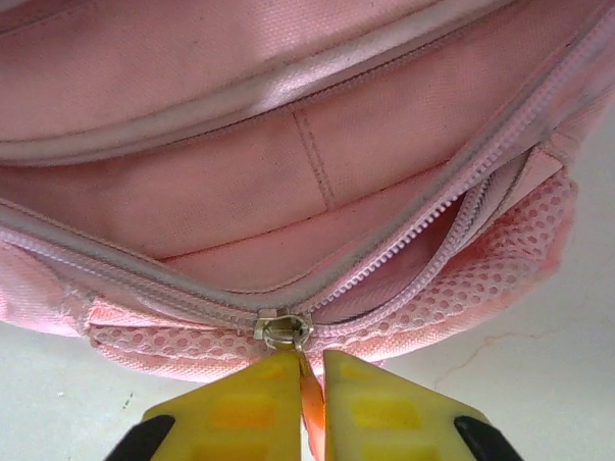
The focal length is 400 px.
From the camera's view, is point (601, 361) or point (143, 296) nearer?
point (143, 296)

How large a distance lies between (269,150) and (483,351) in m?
0.119

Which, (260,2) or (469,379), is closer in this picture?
(260,2)

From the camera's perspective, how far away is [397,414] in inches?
2.84

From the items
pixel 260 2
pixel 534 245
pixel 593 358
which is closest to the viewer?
pixel 260 2

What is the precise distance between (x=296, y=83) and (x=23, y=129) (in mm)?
82

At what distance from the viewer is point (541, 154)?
0.429 ft

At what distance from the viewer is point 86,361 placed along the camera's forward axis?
5.98 inches

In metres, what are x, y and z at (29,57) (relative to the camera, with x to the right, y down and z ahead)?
(-0.080, -0.050, 0.113)

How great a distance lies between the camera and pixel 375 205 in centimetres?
13.3

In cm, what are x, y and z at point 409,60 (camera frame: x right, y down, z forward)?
(3.2, -5.4, 12.6)

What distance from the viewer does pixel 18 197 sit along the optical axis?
4.91 inches

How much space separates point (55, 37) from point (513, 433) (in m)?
0.218

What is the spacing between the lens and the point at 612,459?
16.9 cm

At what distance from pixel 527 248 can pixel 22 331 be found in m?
0.186

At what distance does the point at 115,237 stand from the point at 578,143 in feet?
0.542

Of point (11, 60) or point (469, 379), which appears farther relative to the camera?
point (469, 379)

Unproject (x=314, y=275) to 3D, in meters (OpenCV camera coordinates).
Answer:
(0.002, 0.014, 0.124)

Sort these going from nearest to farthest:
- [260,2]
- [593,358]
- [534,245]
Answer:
[260,2], [534,245], [593,358]

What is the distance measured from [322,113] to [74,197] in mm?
84

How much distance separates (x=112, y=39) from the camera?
113mm

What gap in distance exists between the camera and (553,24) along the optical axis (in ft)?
0.404

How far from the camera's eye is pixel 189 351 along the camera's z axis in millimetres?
127
